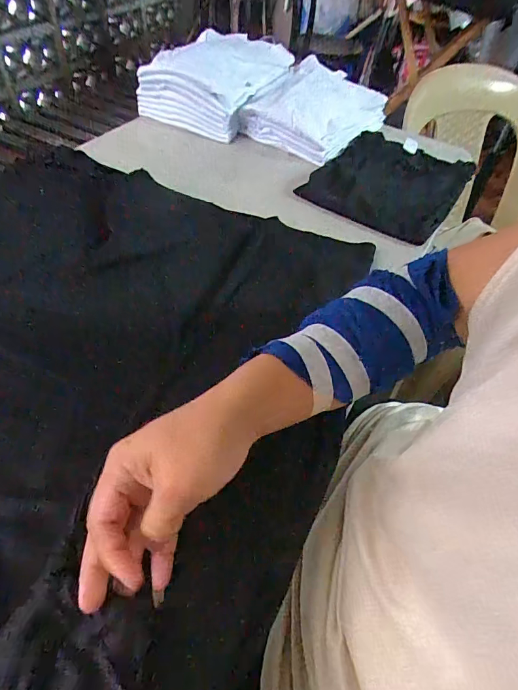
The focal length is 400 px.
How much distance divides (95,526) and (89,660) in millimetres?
83

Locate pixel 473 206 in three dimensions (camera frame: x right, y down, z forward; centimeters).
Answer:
(67.1, -43.6, 124.7)

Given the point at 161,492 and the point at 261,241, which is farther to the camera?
the point at 261,241

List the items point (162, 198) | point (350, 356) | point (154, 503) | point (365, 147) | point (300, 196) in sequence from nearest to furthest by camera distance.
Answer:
point (154, 503)
point (350, 356)
point (162, 198)
point (300, 196)
point (365, 147)

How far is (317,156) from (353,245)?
24.3 cm

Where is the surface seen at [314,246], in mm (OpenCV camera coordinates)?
(80, -140, 566)

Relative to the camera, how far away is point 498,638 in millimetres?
232

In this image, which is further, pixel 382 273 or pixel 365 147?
pixel 365 147

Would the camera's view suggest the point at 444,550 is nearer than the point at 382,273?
Yes

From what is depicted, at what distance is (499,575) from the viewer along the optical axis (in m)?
0.236

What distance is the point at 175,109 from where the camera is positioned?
2.429 feet

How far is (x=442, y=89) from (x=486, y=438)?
3.399ft

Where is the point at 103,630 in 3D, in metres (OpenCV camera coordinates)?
(-0.099, 0.182, 0.253)

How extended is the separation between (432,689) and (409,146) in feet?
2.550

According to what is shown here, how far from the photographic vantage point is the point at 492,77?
100.0 cm

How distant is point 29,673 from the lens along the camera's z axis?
0.234m

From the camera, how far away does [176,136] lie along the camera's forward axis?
2.504ft

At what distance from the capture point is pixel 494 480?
0.781ft

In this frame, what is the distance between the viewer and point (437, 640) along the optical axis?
26.3 cm

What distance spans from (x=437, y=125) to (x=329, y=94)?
385mm

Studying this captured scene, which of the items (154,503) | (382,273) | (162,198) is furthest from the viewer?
(162,198)

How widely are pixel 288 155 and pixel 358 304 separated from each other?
50.5 cm

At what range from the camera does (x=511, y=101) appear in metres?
1.039
